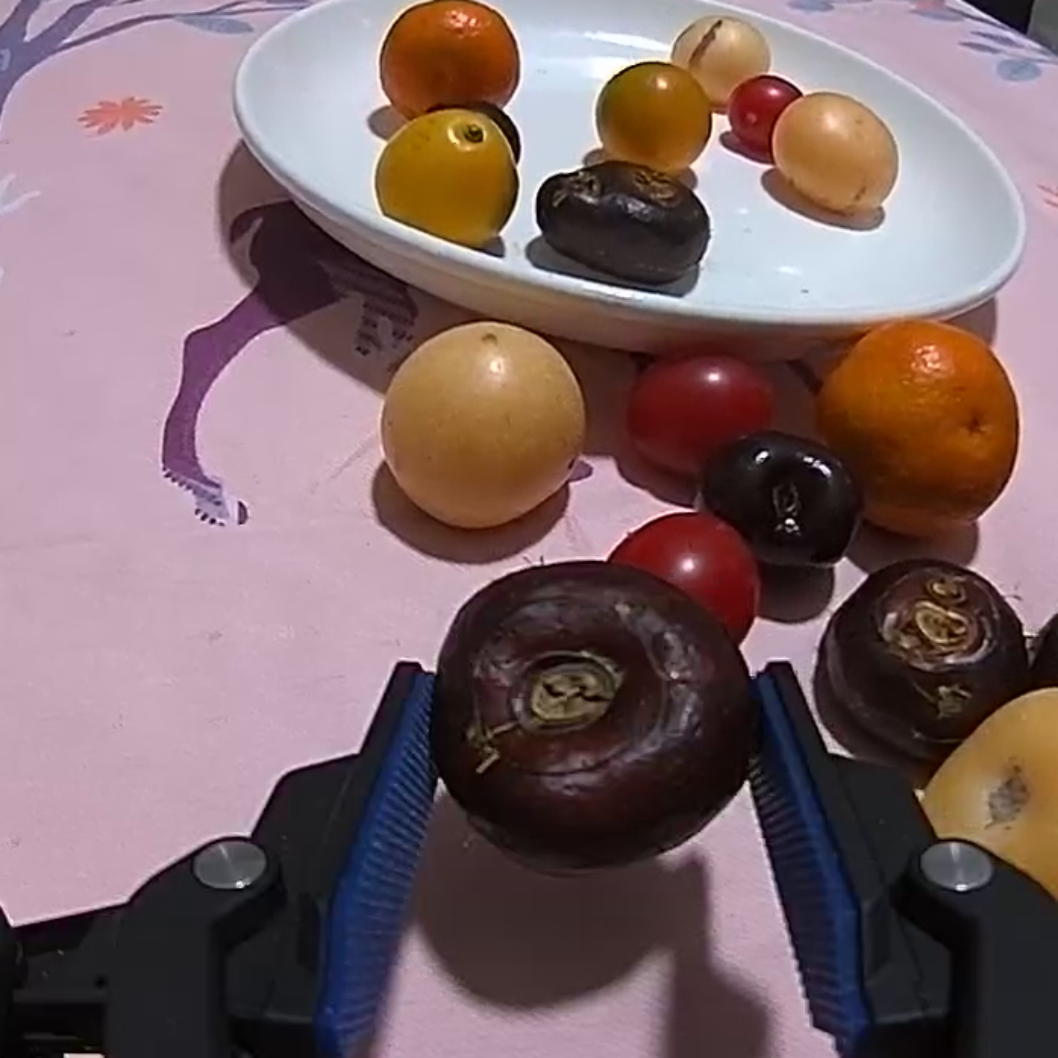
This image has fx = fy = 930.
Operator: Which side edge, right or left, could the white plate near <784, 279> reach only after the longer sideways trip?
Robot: left
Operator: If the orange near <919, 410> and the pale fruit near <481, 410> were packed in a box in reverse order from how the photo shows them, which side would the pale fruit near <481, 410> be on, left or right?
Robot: right
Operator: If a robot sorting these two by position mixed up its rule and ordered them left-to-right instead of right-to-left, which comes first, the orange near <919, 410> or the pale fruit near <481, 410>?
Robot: the pale fruit
